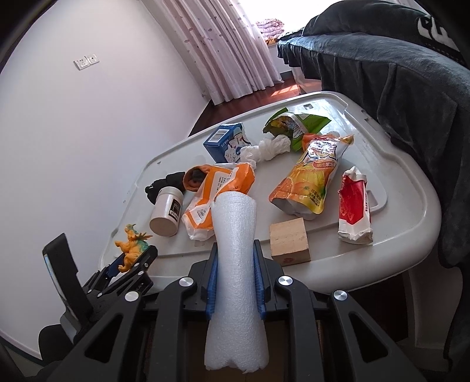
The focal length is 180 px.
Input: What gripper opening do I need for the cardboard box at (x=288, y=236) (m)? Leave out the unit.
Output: 0.035
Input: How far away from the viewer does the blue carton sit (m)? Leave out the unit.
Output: 0.311
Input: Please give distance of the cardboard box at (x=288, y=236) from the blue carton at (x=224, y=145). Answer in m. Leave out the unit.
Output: 0.213
